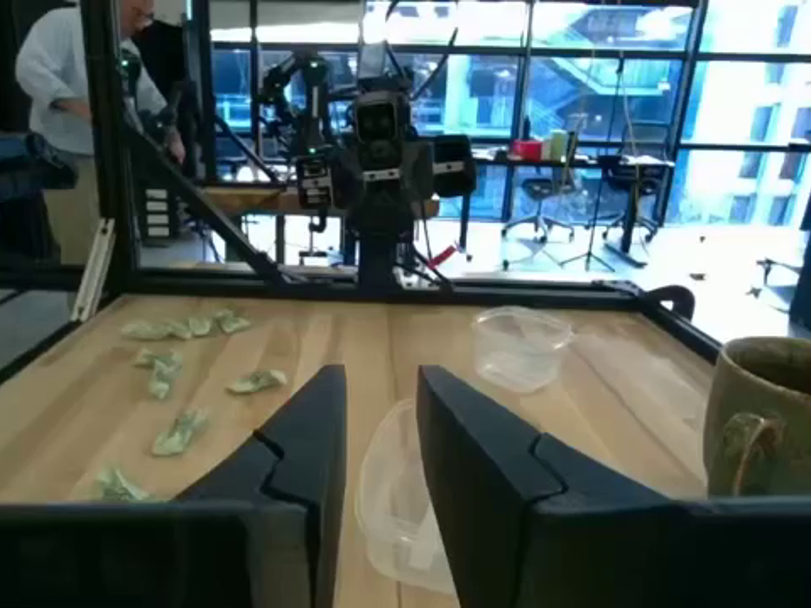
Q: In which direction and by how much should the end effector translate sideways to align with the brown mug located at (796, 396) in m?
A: 0.236 meters to the right
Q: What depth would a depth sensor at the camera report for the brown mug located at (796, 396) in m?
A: 0.296 meters
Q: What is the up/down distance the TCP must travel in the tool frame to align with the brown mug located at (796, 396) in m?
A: 0.096 meters down
